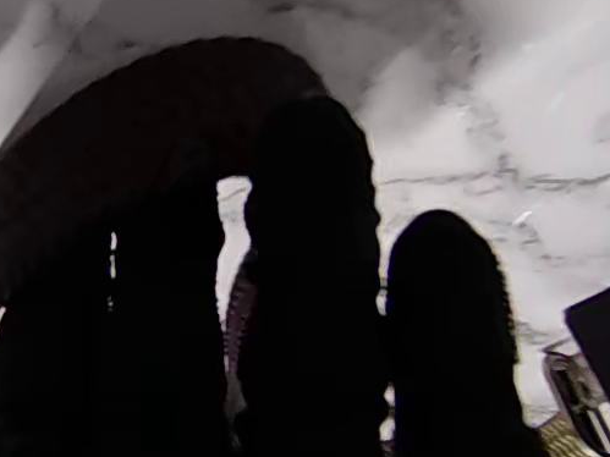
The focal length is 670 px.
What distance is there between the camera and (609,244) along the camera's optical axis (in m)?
0.22

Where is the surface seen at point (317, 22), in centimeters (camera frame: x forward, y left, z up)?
(12.4, -0.2, 3.7)

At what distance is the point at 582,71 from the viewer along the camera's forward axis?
6.06 inches

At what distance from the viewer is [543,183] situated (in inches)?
7.33

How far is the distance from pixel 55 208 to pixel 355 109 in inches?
2.66

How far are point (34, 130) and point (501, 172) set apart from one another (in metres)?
0.11

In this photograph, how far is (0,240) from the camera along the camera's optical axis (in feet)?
0.36

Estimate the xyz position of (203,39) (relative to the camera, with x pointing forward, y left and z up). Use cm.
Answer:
(11.7, 1.8, 3.4)

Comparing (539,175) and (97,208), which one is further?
(539,175)

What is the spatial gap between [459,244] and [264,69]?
0.04 meters

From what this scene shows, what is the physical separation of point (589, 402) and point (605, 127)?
164 mm

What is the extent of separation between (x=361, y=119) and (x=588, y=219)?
0.293 feet

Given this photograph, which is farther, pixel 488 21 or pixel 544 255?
pixel 544 255

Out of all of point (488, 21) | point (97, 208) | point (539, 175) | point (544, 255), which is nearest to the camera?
point (97, 208)

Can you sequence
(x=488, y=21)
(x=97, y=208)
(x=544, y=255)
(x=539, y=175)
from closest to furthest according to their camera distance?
(x=97, y=208), (x=488, y=21), (x=539, y=175), (x=544, y=255)

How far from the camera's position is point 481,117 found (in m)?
0.16

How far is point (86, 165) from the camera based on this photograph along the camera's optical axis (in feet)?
0.36

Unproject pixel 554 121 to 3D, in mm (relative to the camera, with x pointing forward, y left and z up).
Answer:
(166, -55, 25)

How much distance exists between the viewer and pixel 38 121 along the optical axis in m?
0.12

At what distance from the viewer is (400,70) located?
14.0 cm

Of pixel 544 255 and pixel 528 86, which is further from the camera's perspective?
pixel 544 255

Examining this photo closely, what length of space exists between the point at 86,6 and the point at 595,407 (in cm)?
27.1

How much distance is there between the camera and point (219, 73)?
11.5 cm
